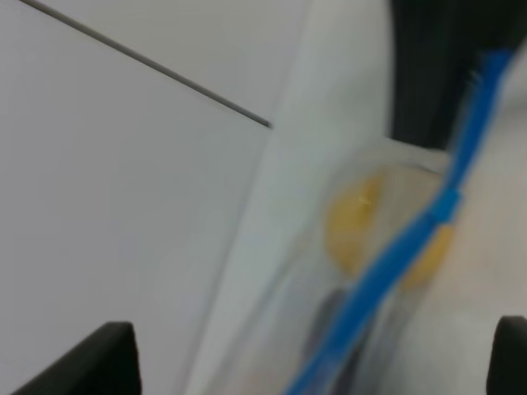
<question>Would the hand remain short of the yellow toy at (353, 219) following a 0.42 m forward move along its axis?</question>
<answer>nope</answer>
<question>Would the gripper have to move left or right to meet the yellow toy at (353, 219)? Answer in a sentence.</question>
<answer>To bring the tool in line with the yellow toy at (353, 219), nudge it right.</answer>
